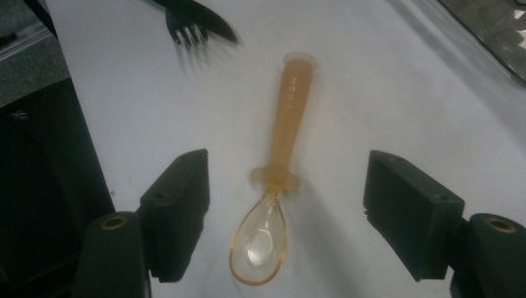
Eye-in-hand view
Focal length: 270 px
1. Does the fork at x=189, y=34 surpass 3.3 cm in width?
No.
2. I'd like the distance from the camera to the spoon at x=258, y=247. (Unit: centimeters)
Seen from the camera, the spoon at x=258, y=247 lies at a depth of 14.5 cm.
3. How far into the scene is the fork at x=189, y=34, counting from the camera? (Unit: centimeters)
From the viewpoint of this photo, the fork at x=189, y=34 is 19.3 cm away.
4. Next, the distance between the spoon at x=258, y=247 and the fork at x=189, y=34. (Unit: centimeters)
The spoon at x=258, y=247 and the fork at x=189, y=34 are 15.2 cm apart.
